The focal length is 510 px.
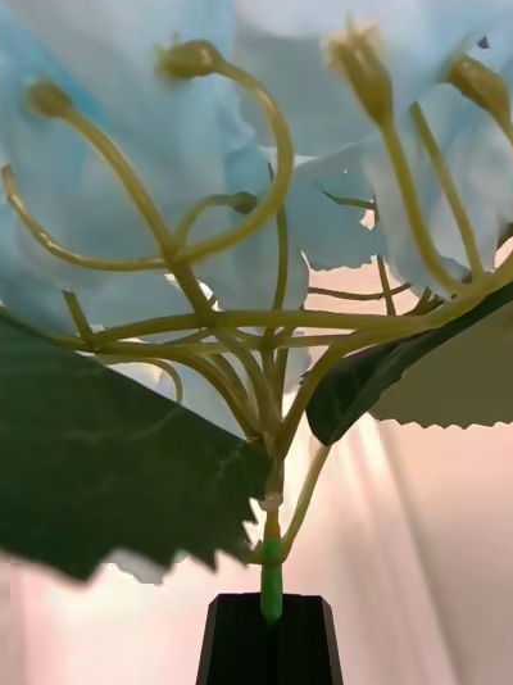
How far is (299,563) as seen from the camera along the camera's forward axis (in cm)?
32.4

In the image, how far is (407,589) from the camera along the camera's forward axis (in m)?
0.31

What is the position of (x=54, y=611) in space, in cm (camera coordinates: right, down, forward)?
(-13.3, 17.7, 32.8)

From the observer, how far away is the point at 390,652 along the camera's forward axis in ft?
0.97

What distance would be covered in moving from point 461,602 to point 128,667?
8.44 inches

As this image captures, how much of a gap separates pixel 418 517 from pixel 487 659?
0.300ft

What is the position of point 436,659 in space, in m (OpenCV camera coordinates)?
(0.109, 0.193, 0.293)

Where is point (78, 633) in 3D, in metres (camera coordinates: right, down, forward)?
(-0.115, 0.189, 0.321)

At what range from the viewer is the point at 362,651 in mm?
300

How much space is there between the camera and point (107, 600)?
327 millimetres

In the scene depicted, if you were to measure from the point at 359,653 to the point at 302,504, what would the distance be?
95 millimetres

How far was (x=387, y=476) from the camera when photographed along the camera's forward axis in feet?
1.12

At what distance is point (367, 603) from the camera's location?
0.31m

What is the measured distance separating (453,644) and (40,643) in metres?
0.26

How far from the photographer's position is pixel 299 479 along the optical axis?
1.110ft

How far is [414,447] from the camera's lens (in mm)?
348

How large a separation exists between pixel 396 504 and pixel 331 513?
1.77 inches

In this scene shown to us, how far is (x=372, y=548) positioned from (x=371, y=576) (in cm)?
1.7
